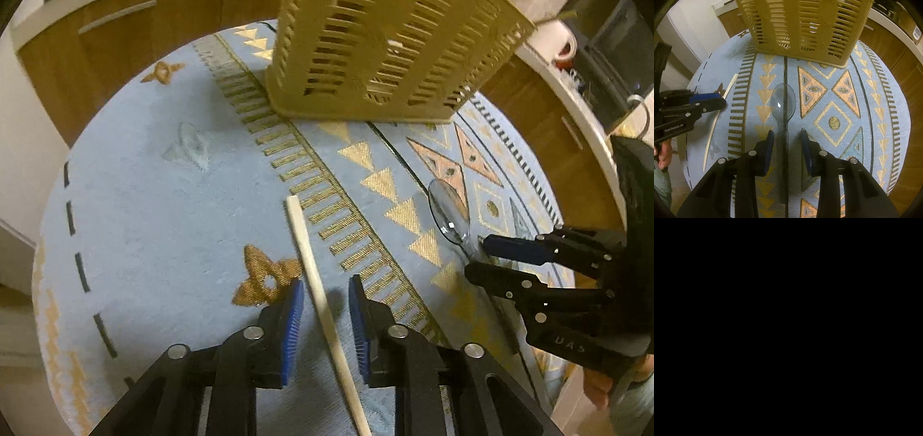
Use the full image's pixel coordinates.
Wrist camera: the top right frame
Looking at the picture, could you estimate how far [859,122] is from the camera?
125mm

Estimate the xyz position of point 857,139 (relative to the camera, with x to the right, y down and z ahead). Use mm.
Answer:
(98, 43, 118)

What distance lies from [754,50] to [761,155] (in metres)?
0.21

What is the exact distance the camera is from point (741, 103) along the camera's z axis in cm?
15.2

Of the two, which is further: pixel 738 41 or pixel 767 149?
pixel 738 41

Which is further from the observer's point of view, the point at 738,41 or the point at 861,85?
the point at 738,41

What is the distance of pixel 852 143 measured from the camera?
11.7 cm

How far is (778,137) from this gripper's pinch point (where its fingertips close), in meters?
0.01

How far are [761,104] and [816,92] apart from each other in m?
0.08

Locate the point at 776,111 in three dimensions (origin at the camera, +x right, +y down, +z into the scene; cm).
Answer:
(-1.5, 0.3, 14.2)

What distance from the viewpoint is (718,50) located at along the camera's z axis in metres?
0.22

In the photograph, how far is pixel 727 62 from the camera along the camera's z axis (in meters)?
0.19

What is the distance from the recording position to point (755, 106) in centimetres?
14.8

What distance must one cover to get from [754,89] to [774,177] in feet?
0.44

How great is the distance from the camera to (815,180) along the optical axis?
0.355ft

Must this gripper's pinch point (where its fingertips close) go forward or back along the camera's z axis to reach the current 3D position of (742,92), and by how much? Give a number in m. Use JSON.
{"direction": "forward", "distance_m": 0.029}

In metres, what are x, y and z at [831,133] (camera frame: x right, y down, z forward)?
(0.058, 0.032, 0.125)

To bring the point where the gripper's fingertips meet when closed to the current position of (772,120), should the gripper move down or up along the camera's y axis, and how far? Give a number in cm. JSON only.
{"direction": "up", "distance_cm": 2.1}

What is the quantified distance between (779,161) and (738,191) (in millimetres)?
84

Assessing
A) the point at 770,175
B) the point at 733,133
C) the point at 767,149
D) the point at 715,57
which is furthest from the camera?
the point at 715,57

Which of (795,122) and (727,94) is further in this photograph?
(727,94)

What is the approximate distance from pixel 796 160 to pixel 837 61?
163 mm

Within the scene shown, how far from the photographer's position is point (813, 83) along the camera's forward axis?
0.15m

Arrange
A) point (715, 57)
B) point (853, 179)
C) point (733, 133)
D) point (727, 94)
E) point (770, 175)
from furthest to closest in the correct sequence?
point (715, 57) > point (727, 94) > point (733, 133) > point (770, 175) > point (853, 179)

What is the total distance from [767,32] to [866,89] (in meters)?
0.19

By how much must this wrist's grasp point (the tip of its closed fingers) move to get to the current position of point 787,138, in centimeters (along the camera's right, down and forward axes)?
(-0.2, 0.1, 0.0)

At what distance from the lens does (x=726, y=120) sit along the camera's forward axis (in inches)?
5.75
